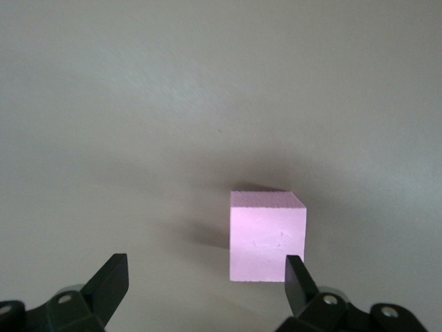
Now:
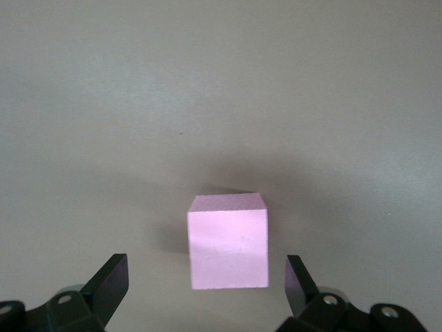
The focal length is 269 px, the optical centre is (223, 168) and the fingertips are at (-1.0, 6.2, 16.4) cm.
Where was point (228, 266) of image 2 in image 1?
[266, 260]
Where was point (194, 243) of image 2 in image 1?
[234, 237]
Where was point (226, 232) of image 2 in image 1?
[266, 228]
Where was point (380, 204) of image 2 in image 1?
[409, 209]
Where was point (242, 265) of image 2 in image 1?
[279, 260]
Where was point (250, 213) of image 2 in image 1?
[290, 211]
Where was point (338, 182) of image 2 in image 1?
[369, 186]
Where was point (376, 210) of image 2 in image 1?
[404, 214]
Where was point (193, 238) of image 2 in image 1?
[234, 233]
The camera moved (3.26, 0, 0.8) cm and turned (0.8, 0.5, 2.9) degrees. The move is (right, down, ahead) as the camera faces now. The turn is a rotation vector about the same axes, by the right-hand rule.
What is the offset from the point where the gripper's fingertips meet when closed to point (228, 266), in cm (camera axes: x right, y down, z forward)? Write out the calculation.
In image 1: (266, 260)
Lens distortion: small
Corrected for the turn = (266, 260) rotated by (-0.8, -0.5, -2.9) degrees = (269, 262)
Shift in x = 269 - 228 = 41 px
Pixels from centre = 269 - 223 = 46 px
Depth = (focal length × move right - pixels from centre × move ahead) / shift = (269 × 3.26 - 46 × 0.8) / 41 = (876.94 - 36.8) / 41 = 840.14 / 41 = 20.5 cm
Right of the camera = (x - centre x) × depth / focal length = (228 - 223) × 20.5 / 269 = 0.4 cm
Down from the camera = (y - centre y) × depth / focal length = (266 - 168) × 20.5 / 269 = 7.5 cm
From the fingertips = (right, down, depth) - fingertips = (0.4, 7.5, 20.5) - (-1.0, 6.2, 16.4) = (1.4, 1.3, 4.1) cm
Would closing now pinch that exact spot? no
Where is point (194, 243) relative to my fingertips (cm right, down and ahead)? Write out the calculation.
In image 1: (234, 237)
Lens distortion: small
Corrected for the turn = (234, 237) rotated by (-0.8, -0.5, -2.9) degrees = (235, 240)
Shift in x = 235 - 194 = 41 px
Pixels from centre = 235 - 223 = 12 px
Depth = (focal length × move right - pixels from centre × move ahead) / shift = (269 × 3.26 - 12 × 0.8) / 41 = (876.94 - 9.6) / 41 = 867.34 / 41 = 21.2 cm
Right of the camera = (x - centre x) × depth / focal length = (194 - 223) × 21.2 / 269 = -2.3 cm
Down from the camera = (y - centre y) × depth / focal length = (243 - 168) × 21.2 / 269 = 5.9 cm
From the fingertips = (right, down, depth) - fingertips = (-2.3, 5.9, 21.2) - (-1.0, 6.2, 16.4) = (-1.3, -0.3, 4.8) cm
Would closing now pinch that exact spot? no
